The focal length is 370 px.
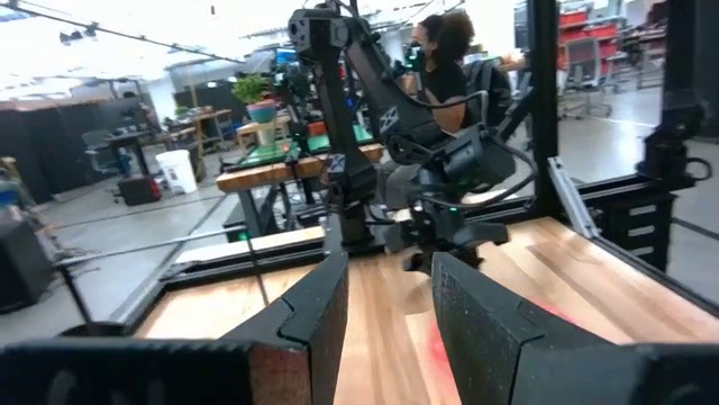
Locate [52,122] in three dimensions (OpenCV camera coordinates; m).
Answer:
(-4.186, -1.124, 4.858)

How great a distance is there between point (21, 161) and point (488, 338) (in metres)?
6.47

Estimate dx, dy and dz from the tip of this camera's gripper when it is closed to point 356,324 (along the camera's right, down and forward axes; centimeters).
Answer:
(-1.7, 14.2, 38.1)

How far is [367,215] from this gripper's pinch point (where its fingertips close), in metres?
0.57

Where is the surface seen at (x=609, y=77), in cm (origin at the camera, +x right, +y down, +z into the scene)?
(346.3, -179.1, 502.6)

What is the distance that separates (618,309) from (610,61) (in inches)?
234.72

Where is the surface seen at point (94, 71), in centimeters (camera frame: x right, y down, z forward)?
(-349.5, -175.1, 470.5)

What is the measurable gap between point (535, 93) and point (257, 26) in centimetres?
485.1

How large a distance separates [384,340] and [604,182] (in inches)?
22.92

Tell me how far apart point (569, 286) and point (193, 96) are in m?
5.34

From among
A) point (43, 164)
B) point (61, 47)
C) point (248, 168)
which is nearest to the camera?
point (248, 168)

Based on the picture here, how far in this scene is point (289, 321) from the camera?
64mm

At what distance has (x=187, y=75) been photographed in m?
4.86

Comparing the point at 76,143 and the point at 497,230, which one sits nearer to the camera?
the point at 497,230

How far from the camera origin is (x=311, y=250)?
706mm

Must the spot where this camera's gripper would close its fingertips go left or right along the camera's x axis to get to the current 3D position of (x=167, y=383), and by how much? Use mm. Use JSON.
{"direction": "left", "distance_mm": 29}

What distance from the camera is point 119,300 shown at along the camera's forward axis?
2.49 m

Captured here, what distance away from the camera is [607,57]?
499.1 cm

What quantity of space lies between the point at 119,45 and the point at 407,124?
555.8 cm

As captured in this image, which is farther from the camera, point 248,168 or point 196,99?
point 196,99

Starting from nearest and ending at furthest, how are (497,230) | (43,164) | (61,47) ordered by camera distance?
(497,230)
(61,47)
(43,164)

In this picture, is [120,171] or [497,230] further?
[120,171]

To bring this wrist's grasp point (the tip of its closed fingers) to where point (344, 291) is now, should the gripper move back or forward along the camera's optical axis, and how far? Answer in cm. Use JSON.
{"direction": "back", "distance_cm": 2.1}

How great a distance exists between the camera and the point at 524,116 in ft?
2.06

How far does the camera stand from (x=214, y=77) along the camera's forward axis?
4878mm

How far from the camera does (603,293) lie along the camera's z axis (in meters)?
0.46

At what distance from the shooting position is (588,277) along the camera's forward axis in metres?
0.49
